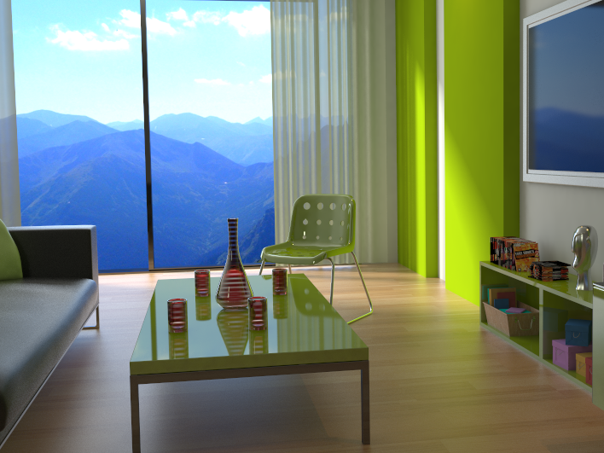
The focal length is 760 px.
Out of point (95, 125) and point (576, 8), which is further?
point (95, 125)

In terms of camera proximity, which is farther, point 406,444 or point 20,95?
point 20,95

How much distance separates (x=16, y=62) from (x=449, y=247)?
29.0 ft

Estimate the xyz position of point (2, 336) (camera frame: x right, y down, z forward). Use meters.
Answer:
(-1.12, 0.41, 2.88)

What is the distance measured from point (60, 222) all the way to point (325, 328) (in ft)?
33.6

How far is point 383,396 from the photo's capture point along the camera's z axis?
10.5 feet

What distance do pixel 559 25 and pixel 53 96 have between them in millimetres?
9915

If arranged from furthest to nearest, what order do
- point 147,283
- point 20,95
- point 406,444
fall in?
point 20,95 → point 147,283 → point 406,444

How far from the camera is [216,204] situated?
12.9 metres

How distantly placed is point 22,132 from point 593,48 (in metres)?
10.3

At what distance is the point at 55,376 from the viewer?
11.8ft

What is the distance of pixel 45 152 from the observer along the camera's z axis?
12189mm

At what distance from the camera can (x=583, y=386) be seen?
3225 millimetres

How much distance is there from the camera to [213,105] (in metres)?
12.7

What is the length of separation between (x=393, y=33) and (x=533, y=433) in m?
4.78

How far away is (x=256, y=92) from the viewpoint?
1276 cm

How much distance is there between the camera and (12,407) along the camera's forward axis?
2392 millimetres

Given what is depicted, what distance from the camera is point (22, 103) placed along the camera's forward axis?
11975 mm

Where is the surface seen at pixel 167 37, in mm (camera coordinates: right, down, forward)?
(-2222, -3123, 12545)

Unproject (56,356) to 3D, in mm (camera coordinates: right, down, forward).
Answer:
(-957, 506, 3013)

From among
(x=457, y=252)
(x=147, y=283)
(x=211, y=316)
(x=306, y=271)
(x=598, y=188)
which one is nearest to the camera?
(x=211, y=316)

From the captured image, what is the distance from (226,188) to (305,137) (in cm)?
638

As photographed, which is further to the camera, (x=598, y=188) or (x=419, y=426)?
(x=598, y=188)
